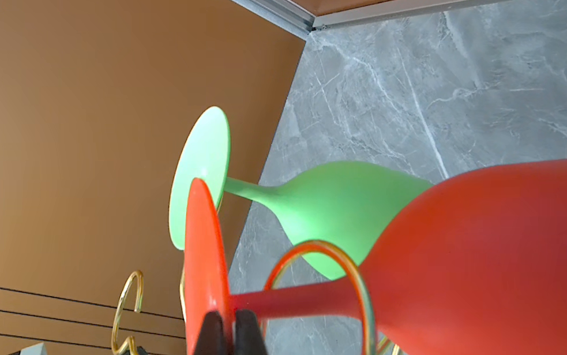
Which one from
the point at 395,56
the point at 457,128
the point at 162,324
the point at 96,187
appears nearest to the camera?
the point at 457,128

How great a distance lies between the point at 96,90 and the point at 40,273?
315mm

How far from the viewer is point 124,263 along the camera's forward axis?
28.93 inches

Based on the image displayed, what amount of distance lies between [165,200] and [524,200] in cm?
68.3

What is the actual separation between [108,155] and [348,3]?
50.7 cm

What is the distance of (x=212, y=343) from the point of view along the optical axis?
0.085 metres

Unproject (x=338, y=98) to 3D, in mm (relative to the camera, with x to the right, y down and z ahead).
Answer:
(86, -121, 634)

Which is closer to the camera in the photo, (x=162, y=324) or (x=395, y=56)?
(x=395, y=56)

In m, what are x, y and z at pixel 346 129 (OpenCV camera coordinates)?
(0.092, -0.071, 0.600)

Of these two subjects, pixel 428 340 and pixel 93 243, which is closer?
pixel 428 340

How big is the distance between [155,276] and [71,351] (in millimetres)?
186

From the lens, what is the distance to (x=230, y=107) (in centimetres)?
77.2

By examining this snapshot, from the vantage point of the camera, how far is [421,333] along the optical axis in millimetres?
134

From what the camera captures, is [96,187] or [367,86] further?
[96,187]

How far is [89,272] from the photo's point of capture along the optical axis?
2.312ft

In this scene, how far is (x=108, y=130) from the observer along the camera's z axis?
2.175 feet

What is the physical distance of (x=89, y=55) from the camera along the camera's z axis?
24.27 inches

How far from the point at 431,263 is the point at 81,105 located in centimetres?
65.2

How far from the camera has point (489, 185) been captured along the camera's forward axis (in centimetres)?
14.5

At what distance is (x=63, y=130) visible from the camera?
2.052 ft

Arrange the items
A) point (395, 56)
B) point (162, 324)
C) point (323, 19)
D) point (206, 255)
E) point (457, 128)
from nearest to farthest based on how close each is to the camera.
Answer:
point (206, 255) → point (457, 128) → point (395, 56) → point (323, 19) → point (162, 324)

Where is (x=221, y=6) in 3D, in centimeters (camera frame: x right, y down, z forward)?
(-12.2, -31.5, 71.6)
